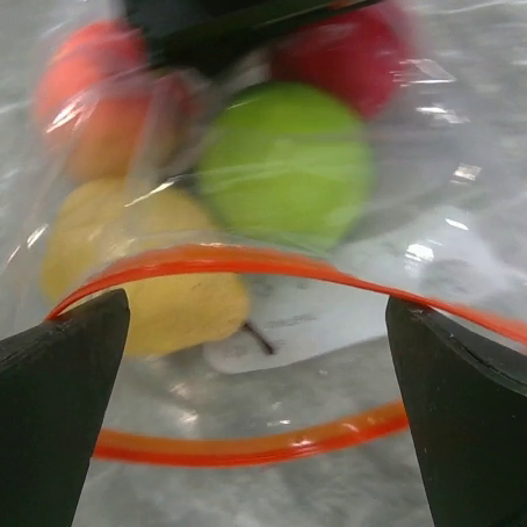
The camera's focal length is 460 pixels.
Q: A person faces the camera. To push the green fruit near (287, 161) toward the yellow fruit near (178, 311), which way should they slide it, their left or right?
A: right
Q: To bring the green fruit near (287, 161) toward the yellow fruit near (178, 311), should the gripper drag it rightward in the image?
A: no
